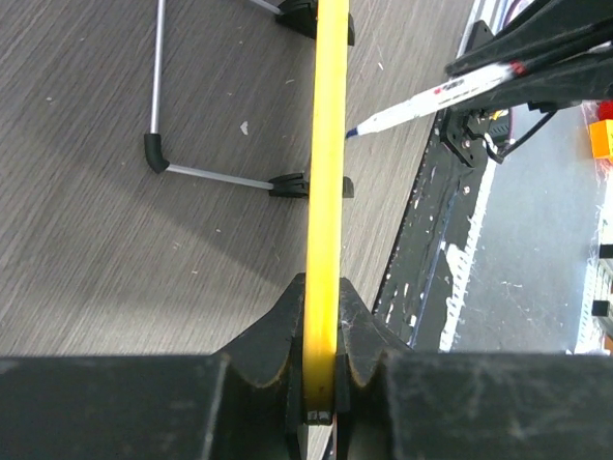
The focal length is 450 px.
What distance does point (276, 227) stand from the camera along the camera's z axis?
360mm

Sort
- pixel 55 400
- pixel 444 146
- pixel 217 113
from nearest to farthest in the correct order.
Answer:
pixel 55 400 → pixel 217 113 → pixel 444 146

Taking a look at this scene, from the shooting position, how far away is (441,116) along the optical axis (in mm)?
514

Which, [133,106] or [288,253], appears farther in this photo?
[288,253]

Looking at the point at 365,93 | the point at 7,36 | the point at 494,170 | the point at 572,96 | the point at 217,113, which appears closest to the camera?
the point at 572,96

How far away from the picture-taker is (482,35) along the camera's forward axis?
0.58m

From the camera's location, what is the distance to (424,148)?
0.49 meters

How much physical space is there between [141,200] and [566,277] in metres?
0.68

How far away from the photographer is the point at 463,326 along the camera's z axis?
51.1cm

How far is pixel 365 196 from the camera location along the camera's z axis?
16.82 inches

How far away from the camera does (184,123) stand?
318mm

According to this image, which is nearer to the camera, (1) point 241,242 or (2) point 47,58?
(2) point 47,58

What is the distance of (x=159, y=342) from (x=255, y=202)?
123 mm

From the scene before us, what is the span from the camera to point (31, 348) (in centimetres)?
25.2

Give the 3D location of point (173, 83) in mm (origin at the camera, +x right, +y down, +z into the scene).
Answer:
(-92, -102, 315)

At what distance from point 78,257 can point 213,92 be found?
0.15 metres

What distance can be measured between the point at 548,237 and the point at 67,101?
658mm

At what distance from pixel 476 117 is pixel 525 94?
375 mm

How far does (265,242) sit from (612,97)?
246 mm

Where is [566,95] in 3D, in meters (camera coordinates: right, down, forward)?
(0.112, -0.058, 0.186)

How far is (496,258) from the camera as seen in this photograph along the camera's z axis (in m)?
0.57

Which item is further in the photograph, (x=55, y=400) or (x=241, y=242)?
(x=241, y=242)

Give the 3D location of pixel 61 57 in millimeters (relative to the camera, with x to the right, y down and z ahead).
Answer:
(-146, -103, 273)
